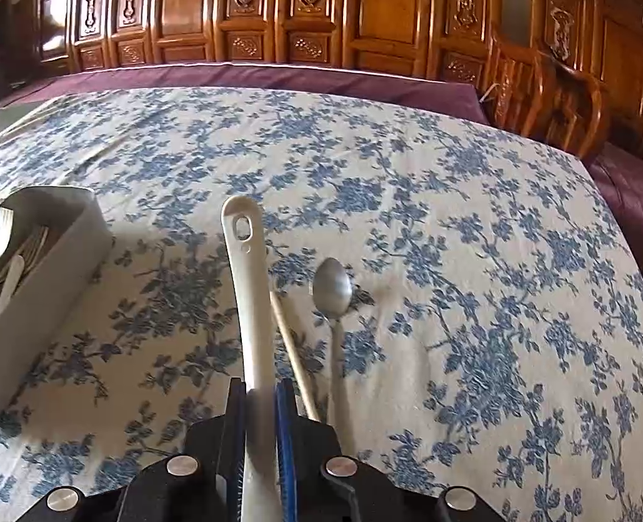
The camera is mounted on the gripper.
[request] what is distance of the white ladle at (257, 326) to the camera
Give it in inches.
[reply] About 4.8 inches from the camera.
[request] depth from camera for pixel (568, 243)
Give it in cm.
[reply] Approximately 35.6 centimeters.
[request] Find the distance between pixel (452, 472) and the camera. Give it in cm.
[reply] Roughly 19.0 centimeters from the viewpoint.
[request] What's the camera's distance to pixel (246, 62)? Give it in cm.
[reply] I'd estimate 114.7 centimeters.
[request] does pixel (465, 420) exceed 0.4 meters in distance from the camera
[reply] no
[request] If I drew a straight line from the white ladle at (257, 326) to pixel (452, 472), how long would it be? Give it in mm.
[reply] Approximately 156 millimeters.
